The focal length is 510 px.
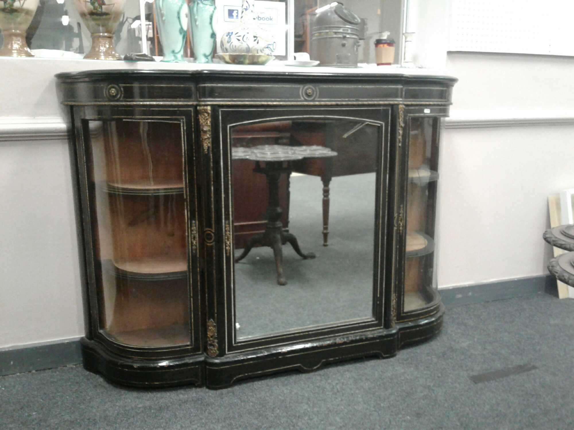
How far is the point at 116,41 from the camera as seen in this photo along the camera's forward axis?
1.83m

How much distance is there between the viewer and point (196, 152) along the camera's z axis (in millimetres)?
1527

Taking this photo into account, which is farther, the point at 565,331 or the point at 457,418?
the point at 565,331

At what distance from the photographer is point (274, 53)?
6.60 feet

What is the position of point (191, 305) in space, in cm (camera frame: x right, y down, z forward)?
(-31, 29, 164)

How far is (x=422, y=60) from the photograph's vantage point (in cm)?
220

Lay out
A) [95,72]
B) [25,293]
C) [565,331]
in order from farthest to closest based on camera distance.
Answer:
[565,331] > [25,293] > [95,72]

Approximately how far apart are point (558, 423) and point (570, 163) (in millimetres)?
1385

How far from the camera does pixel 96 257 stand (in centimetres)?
170

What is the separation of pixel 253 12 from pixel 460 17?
2.87ft

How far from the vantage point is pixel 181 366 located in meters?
1.64

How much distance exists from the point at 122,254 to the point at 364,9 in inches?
56.0

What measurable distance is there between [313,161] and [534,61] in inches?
49.8

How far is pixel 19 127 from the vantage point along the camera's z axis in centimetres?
161

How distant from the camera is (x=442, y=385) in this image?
1676mm

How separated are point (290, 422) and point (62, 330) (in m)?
0.89

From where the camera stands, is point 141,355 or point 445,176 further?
point 445,176

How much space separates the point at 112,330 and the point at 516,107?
1894mm

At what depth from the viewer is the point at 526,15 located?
7.17 feet

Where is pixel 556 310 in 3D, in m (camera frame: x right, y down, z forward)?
(1.20, 0.42, 2.27)

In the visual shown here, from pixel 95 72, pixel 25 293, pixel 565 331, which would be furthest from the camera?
pixel 565 331

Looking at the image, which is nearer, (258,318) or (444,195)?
(258,318)

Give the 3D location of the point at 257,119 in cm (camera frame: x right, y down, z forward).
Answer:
(-9, -29, 154)
